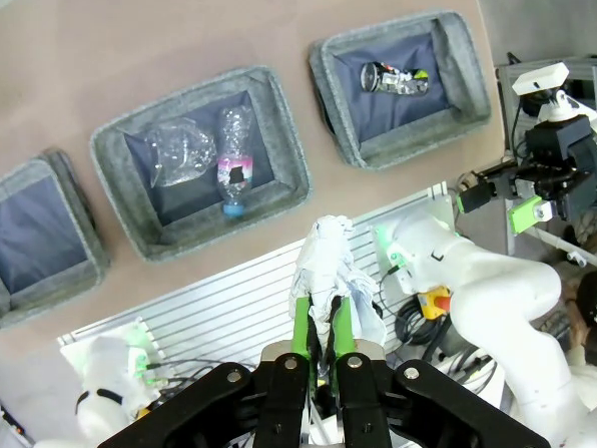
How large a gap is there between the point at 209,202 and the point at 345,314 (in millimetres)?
487

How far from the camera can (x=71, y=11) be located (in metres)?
0.42

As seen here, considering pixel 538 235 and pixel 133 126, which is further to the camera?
pixel 538 235

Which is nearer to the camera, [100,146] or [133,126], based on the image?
[100,146]

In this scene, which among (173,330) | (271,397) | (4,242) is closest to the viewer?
(271,397)

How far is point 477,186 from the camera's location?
1.206 ft

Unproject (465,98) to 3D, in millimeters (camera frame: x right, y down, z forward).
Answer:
(315, -238, 611)

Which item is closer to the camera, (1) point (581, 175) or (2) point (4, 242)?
(1) point (581, 175)

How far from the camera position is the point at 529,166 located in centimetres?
33.5

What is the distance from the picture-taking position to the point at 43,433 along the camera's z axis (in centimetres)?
158.7

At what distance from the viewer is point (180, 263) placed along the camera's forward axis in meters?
0.61

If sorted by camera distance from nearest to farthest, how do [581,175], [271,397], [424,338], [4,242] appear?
[271,397] → [581,175] → [4,242] → [424,338]

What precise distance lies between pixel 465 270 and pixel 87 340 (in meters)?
0.86

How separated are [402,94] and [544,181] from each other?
0.38 metres

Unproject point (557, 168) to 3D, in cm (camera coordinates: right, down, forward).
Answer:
(25.9, -5.6, 29.6)

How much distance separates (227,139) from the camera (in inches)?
20.46

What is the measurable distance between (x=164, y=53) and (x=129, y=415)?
67.9 cm

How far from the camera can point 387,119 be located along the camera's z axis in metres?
0.62

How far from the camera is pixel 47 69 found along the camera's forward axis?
444 mm

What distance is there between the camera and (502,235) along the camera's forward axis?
194.9 cm

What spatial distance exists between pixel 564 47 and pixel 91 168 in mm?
2645

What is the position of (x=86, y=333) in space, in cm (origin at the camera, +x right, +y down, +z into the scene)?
(-50.2, 25.7, 73.2)

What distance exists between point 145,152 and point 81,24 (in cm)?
24.5
